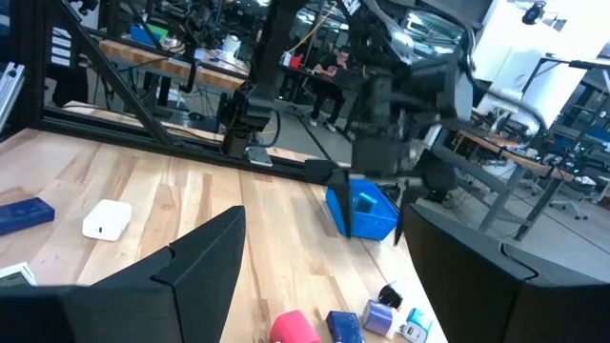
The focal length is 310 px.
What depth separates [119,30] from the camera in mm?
1529

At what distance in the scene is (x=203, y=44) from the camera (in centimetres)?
162.0

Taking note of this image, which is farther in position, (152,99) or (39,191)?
(152,99)

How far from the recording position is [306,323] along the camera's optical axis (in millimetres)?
319

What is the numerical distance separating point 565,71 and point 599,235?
232.2cm

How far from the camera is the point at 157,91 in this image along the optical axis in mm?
2742

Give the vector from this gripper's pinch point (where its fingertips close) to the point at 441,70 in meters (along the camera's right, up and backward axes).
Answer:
(0.141, 0.127, -0.228)

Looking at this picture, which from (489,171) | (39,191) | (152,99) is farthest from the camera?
(489,171)

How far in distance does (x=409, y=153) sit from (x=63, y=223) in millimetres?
422

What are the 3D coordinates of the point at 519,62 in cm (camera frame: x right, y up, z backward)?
(357.2, 175.5, -504.4)

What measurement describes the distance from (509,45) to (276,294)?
6248mm

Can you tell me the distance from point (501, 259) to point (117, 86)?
0.62 meters

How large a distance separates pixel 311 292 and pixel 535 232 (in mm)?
4005

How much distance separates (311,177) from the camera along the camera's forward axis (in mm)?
403

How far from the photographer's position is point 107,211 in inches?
14.75

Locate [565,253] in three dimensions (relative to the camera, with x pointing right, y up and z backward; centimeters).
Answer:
(268.4, -87.1, -312.8)

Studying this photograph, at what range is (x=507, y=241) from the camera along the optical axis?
10.093 feet

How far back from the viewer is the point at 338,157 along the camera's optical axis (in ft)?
12.02

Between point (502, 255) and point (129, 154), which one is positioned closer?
point (502, 255)

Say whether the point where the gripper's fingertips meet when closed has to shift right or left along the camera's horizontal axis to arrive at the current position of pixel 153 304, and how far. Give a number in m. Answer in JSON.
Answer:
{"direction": "left", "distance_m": 0.036}

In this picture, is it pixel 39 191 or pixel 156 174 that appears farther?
pixel 156 174

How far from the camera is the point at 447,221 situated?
8.8cm

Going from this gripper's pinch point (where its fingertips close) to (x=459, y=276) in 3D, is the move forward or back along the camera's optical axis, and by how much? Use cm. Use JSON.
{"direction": "back", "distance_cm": 3.3}

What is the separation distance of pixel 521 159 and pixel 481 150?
2.350 feet

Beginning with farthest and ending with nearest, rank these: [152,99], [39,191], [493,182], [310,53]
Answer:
[310,53] → [493,182] → [152,99] → [39,191]

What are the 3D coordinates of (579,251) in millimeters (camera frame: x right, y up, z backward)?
(3031, -901, -3350)

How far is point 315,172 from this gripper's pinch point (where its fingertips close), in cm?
29.1
